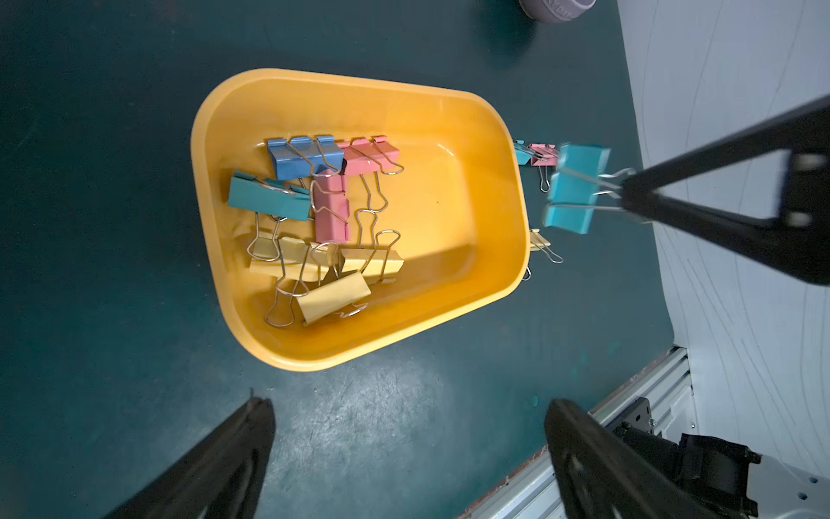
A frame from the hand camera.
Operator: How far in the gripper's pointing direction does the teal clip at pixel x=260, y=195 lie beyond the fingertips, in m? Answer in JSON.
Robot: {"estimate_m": 0.123}
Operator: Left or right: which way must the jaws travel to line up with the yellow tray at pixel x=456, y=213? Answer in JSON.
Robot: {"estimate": "right"}
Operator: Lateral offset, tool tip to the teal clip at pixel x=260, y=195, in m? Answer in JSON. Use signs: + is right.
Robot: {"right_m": -0.098}
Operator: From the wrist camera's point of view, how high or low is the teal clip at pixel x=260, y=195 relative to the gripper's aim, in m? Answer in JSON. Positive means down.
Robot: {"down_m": -0.033}
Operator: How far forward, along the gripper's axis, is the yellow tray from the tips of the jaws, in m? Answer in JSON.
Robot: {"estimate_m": 0.221}
